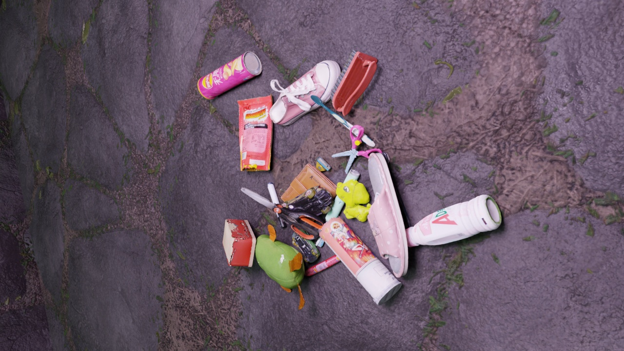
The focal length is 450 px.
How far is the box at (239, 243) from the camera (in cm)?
123.8
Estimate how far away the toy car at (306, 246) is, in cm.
114.8
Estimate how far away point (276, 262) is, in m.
1.11
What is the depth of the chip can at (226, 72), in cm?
129.3
